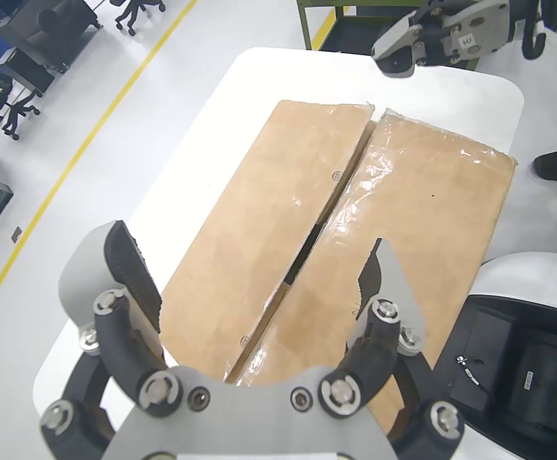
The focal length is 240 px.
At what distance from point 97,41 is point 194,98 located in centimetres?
209.8

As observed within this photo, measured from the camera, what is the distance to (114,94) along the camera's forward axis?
188.9 cm

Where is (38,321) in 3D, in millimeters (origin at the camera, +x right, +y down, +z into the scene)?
(-1473, 564, 1273)

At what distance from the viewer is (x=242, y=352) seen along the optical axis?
0.658 ft

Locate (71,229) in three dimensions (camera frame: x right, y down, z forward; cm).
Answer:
(-140.5, -0.4, 146.7)

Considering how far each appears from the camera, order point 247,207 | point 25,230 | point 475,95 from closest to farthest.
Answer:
1. point 247,207
2. point 475,95
3. point 25,230

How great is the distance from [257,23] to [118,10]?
2.228 metres

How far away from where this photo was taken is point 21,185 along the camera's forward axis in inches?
72.70

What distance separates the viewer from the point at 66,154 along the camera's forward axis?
178.9 cm

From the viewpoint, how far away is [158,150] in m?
1.498

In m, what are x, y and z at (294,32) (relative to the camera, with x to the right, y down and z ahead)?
(0.108, -1.294, 1.548)

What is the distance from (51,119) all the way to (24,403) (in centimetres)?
246.5

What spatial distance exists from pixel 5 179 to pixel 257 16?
2.765 metres

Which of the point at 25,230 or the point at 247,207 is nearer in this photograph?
the point at 247,207

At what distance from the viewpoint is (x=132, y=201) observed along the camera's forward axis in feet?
4.616

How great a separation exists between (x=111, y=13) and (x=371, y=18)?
3.266m

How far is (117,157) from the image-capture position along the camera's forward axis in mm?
1594

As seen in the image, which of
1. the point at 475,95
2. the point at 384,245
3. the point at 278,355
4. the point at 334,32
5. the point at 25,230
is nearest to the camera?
the point at 384,245

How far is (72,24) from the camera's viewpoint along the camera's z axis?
222.1cm

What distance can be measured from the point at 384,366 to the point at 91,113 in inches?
105.41

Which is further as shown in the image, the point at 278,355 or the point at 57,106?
the point at 57,106

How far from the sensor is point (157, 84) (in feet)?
5.767
